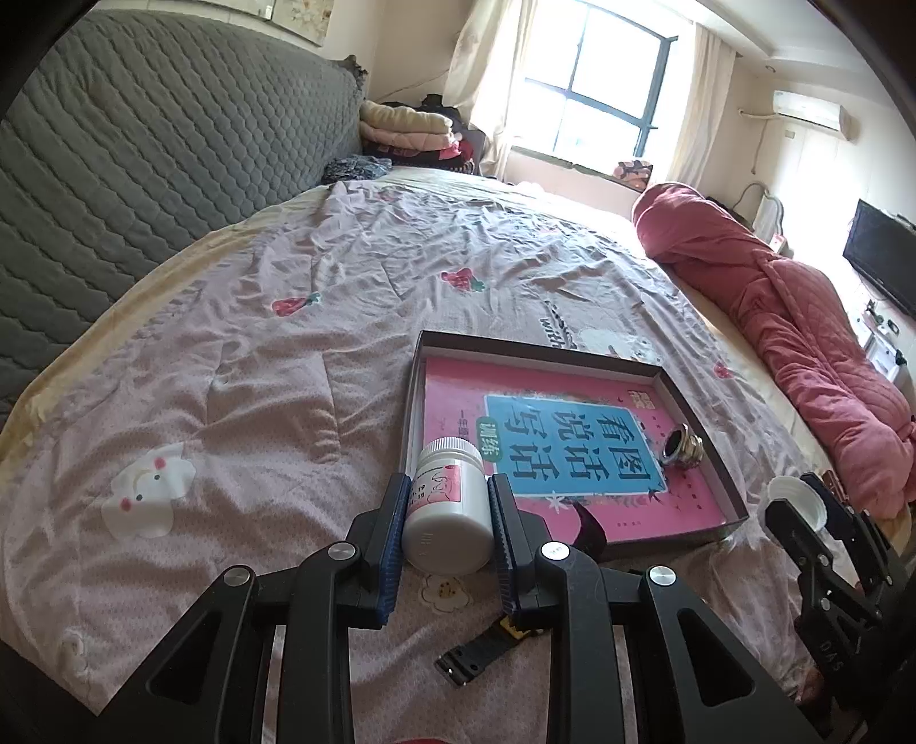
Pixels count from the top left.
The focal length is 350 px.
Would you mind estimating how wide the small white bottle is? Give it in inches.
0.9 inches.
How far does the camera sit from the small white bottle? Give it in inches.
3.6 inches.
